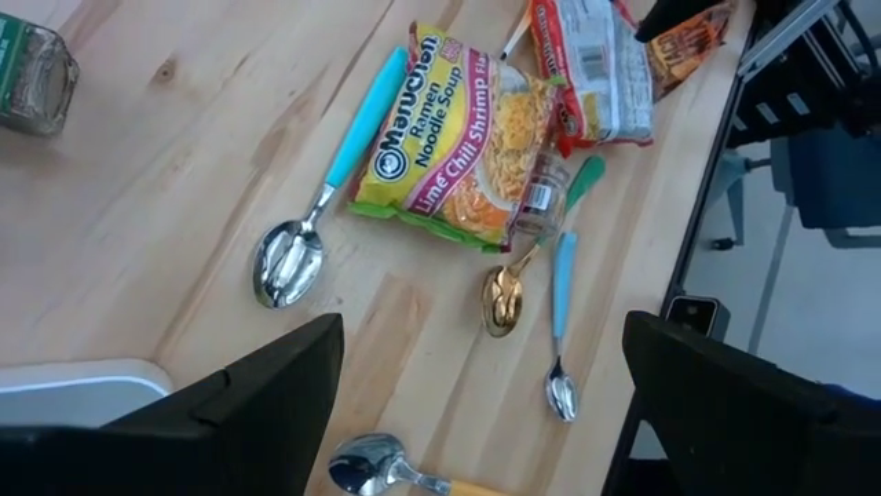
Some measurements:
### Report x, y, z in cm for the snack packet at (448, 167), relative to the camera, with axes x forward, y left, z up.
(28.5, -0.2, 5.4)

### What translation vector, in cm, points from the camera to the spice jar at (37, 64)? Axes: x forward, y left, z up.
(19.4, 17.9, 8.3)

